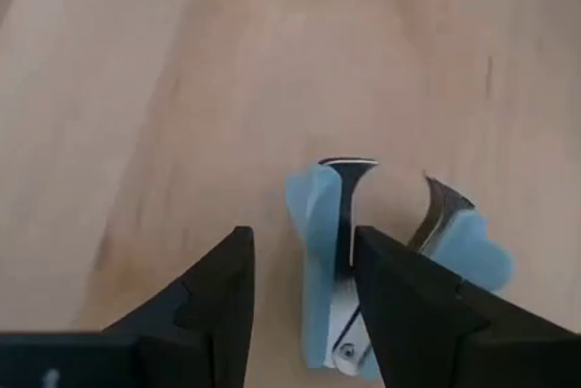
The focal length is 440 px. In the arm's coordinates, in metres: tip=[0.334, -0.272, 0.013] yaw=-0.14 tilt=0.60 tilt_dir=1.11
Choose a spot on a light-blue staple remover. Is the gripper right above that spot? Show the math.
Light-blue staple remover: at (315, 215)
Going straight down, the gripper lands at: (308, 249)
Gap right in the picture ≈ 0.000 m
Gap up in the picture ≈ 0.008 m
Picture right, in the arm's axes = (cos(yaw), sin(yaw)) = (cos(-0.14), sin(-0.14)) = (0.990, -0.140)
Picture up, in the arm's axes = (-sin(yaw), cos(yaw)) = (0.140, 0.990)
Move = gap right × picture right + gap up × picture up = 0.000 × (0.990, -0.140) + 0.008 × (0.140, 0.990) = (0.001, 0.008) m
Goal = tip + move = (0.334, -0.272) + (0.001, 0.008) = (0.335, -0.264) m
Length of the move = √(0.001² + 0.008²) = 0.008 m
Lined up (within 0.02 m)? 0.008 < 0.02, so yes
